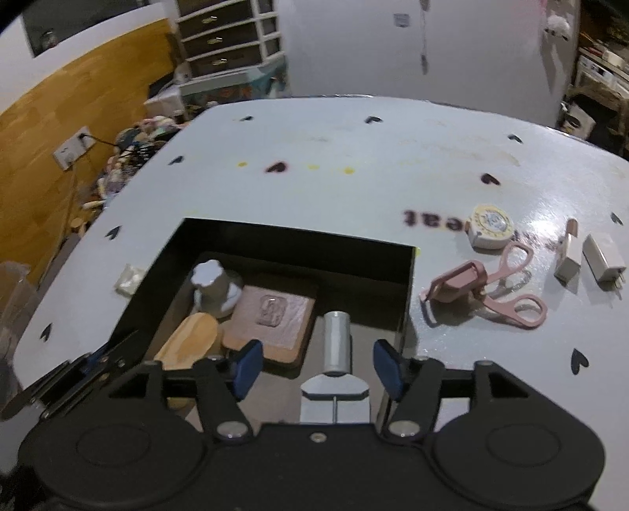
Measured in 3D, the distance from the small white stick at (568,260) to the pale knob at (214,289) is thirteen inches.
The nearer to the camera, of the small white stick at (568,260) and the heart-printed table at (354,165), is the small white stick.
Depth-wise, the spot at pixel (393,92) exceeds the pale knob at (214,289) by twenty-eight inches.
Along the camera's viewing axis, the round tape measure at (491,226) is ten inches out.
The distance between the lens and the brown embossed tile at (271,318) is nine inches.
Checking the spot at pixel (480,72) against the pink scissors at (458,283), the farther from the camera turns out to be the spot at pixel (480,72).
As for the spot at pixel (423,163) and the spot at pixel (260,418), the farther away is the spot at pixel (423,163).
